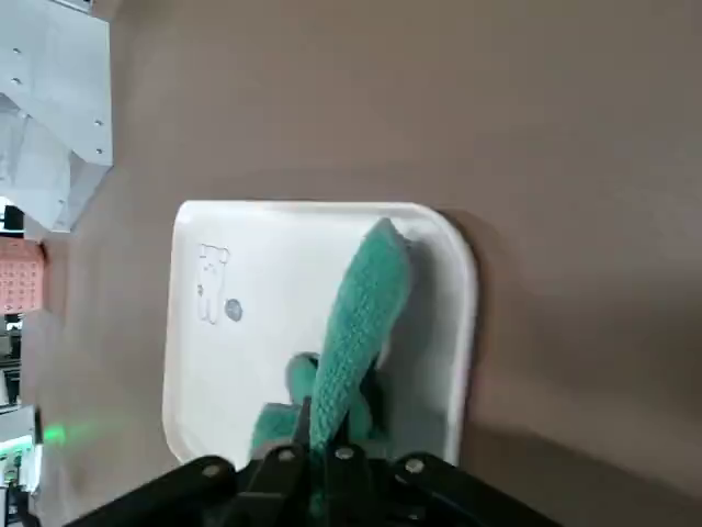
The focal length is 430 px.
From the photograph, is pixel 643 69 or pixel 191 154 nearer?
pixel 643 69

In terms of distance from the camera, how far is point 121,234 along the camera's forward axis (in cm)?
56.7

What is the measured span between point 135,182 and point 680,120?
0.545 meters

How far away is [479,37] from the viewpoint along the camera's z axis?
0.164m

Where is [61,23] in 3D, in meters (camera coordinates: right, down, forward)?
(-0.417, -0.347, 0.605)

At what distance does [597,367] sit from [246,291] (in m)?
0.227

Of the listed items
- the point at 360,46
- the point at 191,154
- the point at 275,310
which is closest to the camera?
the point at 360,46

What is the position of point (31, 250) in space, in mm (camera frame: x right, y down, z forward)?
(-846, -38, 1109)

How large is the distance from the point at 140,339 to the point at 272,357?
0.291 metres

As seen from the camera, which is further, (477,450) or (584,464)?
(477,450)

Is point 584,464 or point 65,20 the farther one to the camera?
point 65,20

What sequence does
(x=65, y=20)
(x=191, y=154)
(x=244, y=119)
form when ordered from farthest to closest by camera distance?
(x=65, y=20) > (x=191, y=154) > (x=244, y=119)

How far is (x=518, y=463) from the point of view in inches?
5.79

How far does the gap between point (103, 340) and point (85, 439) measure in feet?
0.741

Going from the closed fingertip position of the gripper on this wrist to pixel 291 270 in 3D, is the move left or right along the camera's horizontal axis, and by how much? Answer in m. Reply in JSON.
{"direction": "left", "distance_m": 0.029}

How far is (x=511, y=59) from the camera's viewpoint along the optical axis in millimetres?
154

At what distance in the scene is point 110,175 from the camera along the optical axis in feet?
2.042

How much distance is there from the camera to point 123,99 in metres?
0.575

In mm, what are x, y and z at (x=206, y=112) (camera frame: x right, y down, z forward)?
(-125, -131, 362)

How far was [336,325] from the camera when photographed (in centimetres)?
14.6

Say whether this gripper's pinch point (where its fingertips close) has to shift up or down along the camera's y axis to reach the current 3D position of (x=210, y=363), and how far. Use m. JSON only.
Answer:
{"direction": "down", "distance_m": 0.025}

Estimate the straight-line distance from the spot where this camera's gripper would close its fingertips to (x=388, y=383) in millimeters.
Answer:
43

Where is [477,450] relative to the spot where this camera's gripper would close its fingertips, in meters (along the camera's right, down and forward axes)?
(0.056, 0.015, 0.003)

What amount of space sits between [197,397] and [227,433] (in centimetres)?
5.7

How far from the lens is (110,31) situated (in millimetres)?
640

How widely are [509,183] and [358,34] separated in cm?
12.3

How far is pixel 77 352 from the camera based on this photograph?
2.601 ft
